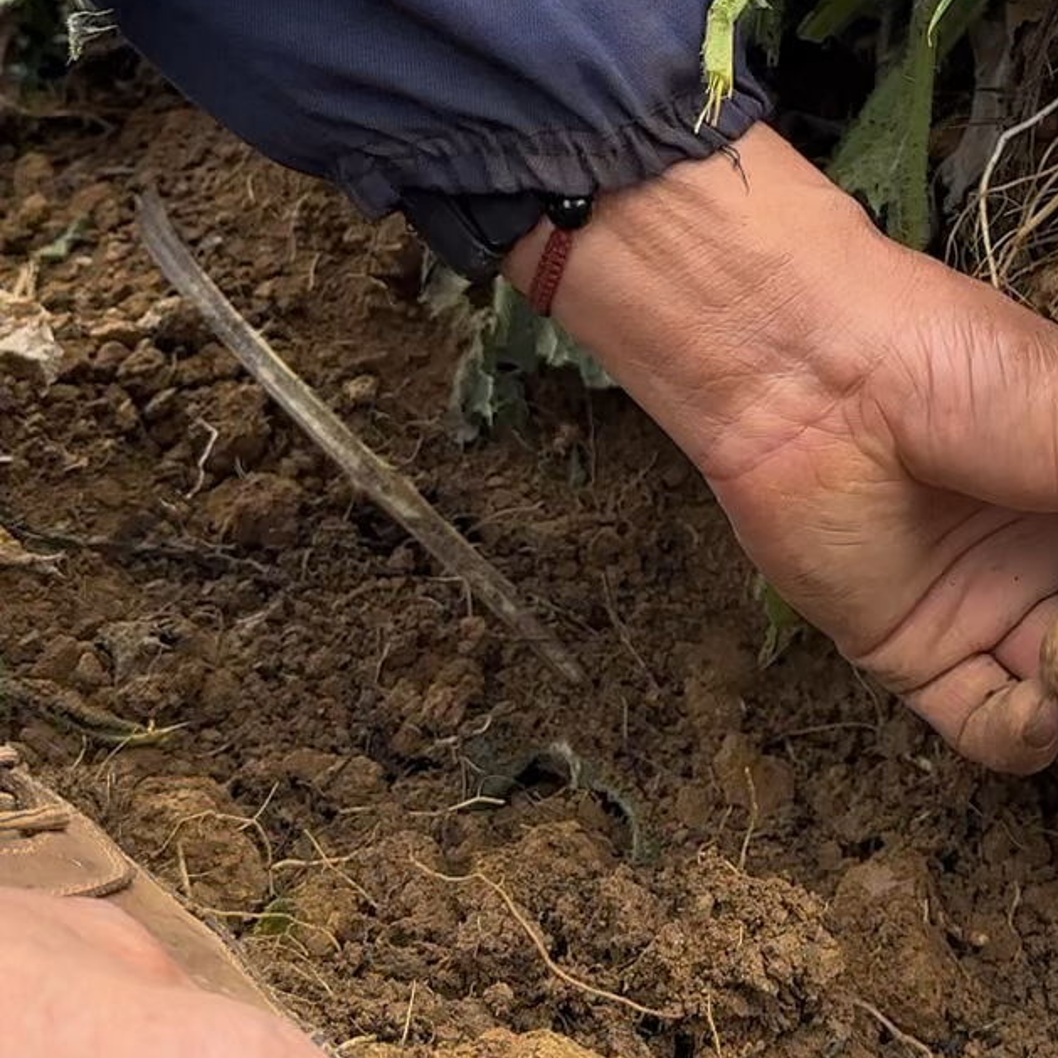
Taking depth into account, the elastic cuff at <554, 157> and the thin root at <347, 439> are 0.138 m apart.
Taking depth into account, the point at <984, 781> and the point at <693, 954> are 0.080 m apart.
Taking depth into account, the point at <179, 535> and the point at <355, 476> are 0.040 m apart.
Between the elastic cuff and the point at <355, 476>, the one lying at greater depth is the point at <355, 476>.
